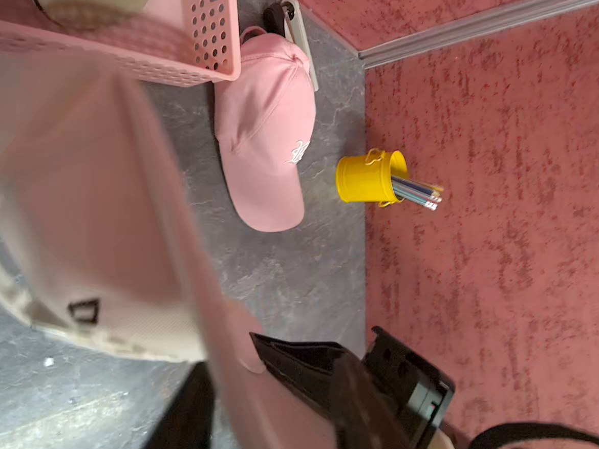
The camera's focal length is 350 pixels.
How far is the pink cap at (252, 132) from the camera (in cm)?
47.5
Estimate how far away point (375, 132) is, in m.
0.867
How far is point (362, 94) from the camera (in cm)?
82.7
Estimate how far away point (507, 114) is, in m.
0.691
